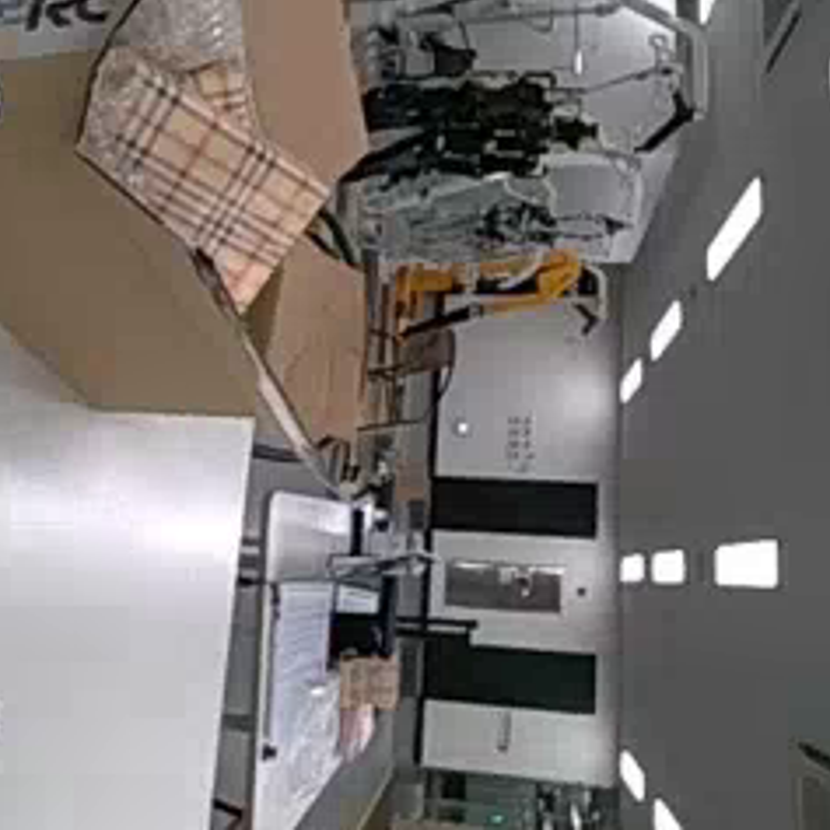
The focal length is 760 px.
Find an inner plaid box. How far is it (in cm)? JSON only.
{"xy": [225, 190], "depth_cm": 33.1}
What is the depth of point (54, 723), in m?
0.46
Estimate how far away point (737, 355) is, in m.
5.51
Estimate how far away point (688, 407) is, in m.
6.88
